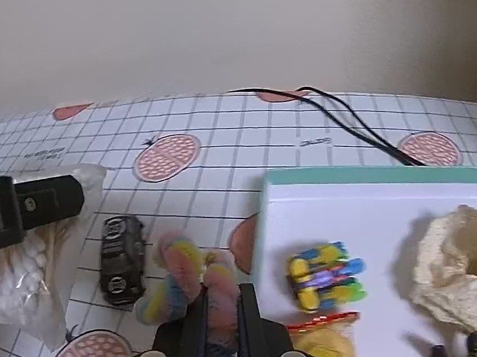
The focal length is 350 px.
Counting pixel columns from the left edge, does the black toy car come after the middle column? Format: JSON -> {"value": "no"}
Relative to the tray located at column 375, row 209, is the camera's pointing error a leftward one? Format: JSON -> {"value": "yes"}
